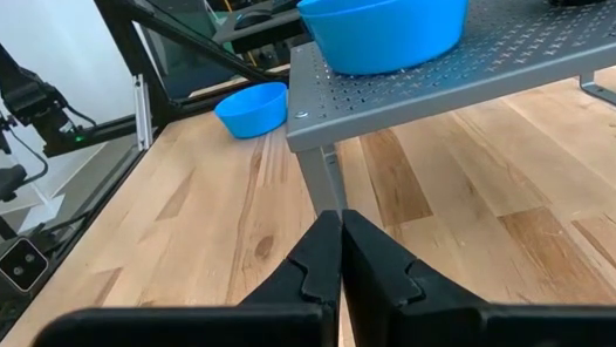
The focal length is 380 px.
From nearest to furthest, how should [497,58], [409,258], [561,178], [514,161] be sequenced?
[409,258] → [497,58] → [561,178] → [514,161]

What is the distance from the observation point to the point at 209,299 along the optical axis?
1.046 ft

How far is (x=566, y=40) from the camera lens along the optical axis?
0.22 m

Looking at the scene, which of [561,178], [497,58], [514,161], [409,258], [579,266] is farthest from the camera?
[514,161]

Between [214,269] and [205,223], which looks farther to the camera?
[205,223]

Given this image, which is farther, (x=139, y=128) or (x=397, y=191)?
(x=139, y=128)

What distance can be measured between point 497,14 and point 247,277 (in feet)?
0.98

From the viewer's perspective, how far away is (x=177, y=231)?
1.388 feet

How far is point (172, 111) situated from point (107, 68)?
232.1cm

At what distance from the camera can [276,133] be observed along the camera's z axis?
574 millimetres

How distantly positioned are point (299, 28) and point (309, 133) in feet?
3.19

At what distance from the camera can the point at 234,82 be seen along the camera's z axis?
2.708 feet

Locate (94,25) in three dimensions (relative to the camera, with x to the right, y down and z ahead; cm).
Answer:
(-150.4, -104.3, 260.9)

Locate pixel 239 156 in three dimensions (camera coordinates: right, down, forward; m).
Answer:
(-0.098, -0.025, 0.542)

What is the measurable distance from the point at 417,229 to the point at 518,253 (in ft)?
0.25

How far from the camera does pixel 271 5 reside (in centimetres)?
116.3

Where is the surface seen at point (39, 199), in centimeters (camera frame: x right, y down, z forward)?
(-157.7, 15.4, 220.2)

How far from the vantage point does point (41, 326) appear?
34.8cm

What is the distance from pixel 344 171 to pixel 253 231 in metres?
0.12

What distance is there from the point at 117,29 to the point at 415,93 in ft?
2.11

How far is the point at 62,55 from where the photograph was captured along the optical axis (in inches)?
93.57

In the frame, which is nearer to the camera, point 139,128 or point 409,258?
point 409,258

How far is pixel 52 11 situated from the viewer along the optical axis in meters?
2.34
